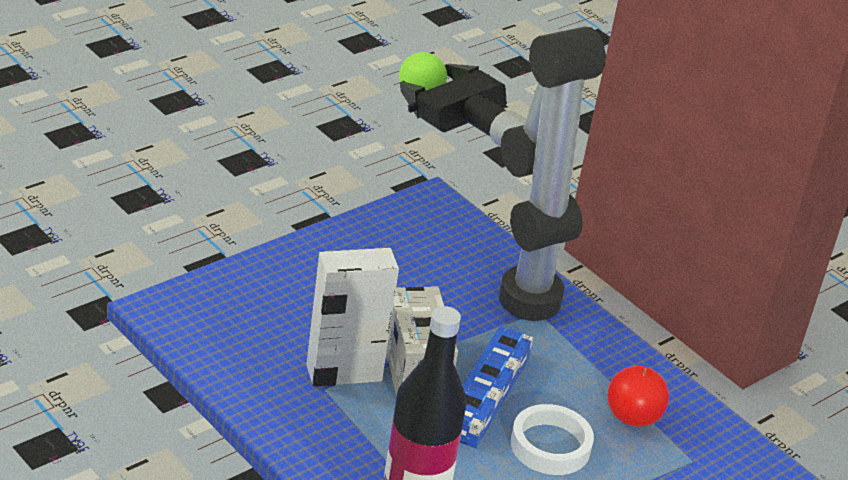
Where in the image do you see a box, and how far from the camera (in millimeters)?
(492, 381), 2235 millimeters

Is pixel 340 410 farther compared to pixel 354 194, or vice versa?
pixel 354 194

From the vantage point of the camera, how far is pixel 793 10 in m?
3.25

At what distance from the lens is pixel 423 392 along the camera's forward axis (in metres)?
1.94

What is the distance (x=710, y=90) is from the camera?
347.3 cm

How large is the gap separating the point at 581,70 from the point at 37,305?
5.665ft

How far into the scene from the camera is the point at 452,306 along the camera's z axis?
2402 mm

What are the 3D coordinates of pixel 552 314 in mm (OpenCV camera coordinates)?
(168, 97, 2399)

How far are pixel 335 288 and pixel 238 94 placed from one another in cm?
220.0

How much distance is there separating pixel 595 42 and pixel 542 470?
0.52 m

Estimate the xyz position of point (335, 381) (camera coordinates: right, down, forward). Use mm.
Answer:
(-108, 173, 2245)

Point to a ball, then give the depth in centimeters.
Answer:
(423, 70), 250.5 centimeters

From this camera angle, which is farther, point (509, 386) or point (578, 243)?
point (578, 243)

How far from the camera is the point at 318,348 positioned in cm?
220.4

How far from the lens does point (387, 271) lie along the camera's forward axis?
2.16 meters

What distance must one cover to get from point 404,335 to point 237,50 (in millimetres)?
2347

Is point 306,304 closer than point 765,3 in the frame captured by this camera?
Yes

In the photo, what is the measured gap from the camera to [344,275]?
7.032ft

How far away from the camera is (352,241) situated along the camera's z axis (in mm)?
2486
